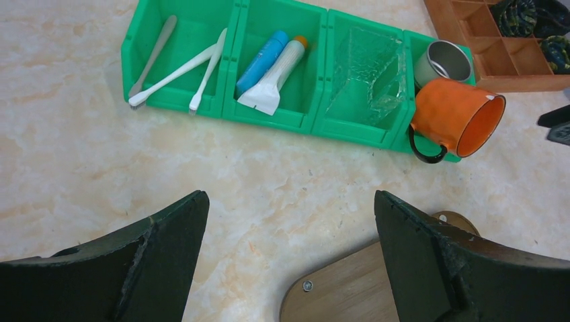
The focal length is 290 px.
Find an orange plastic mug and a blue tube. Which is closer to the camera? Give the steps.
Orange plastic mug: at (460, 111), depth ≈ 35.1 cm
Blue tube: at (267, 55), depth ≈ 41.9 cm
Compare the depths: 35.1 < 41.9
Answer: orange plastic mug
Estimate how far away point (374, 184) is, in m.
0.43
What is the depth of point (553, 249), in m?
0.47
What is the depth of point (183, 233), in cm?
11.6
